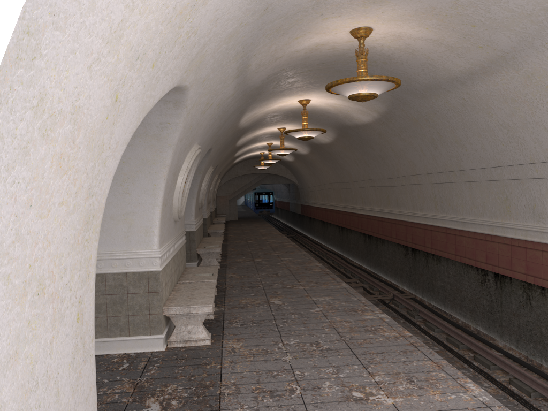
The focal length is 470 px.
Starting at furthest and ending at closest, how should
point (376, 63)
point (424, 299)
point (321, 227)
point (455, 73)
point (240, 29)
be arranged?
point (321, 227), point (424, 299), point (376, 63), point (455, 73), point (240, 29)

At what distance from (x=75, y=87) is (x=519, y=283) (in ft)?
26.3

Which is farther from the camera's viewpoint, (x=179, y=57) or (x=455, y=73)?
(x=455, y=73)

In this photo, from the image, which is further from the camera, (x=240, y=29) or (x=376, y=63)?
(x=376, y=63)

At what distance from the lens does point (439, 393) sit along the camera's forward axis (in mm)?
4311

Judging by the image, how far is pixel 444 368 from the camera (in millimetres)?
4900

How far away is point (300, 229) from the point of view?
32.8 meters

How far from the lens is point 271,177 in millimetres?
32944

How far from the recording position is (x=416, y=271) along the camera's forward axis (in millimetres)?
12480

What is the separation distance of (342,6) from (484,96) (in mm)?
3034

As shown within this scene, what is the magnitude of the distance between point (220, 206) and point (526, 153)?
1015 inches

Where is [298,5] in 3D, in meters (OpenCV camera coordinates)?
(0.25, -2.03, 4.80)

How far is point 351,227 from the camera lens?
1853 cm

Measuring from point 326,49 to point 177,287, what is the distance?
4.19 meters

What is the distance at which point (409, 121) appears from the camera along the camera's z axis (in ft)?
32.7

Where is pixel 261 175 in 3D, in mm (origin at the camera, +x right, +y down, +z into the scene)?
(-849, -2042, 32049)

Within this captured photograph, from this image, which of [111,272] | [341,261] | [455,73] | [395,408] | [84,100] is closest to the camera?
[84,100]

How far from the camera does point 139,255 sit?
18.7 feet

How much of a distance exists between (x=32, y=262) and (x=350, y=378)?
141 inches

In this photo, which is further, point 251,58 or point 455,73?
point 455,73

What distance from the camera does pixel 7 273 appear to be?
69.9 inches

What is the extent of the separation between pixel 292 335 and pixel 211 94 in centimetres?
322

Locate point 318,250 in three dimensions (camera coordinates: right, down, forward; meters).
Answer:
(2.08, 2.10, 22.34)
